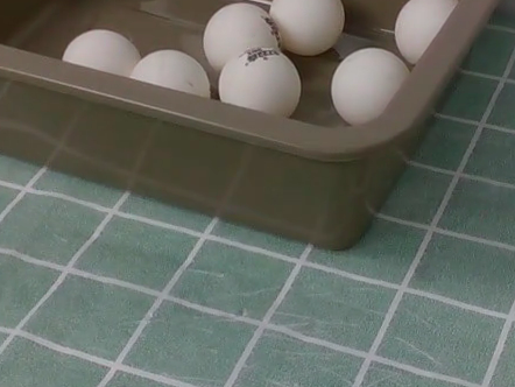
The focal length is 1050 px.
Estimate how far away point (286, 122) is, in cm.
39.9
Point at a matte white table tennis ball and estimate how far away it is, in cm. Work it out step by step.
Pixel: (307, 13)
Edges: (278, 27), (342, 4)
Span in pixels = √((342 − 278)² + (27 − 4)²) = 68 px
True span ≈ 3.6 cm
Distance from the camera = focal length × true span / span in pixels = 1050 × 3.6 / 68 = 55.6 cm
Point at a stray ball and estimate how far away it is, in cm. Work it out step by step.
Pixel: (100, 48)
Edges: (71, 42), (139, 58)
Span in pixels = √((139 − 71)² + (58 − 42)²) = 70 px
True span ≈ 3.3 cm
Distance from the camera = focal length × true span / span in pixels = 1050 × 3.3 / 70 = 49.5 cm
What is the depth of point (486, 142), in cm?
52.9
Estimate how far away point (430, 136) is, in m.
0.533
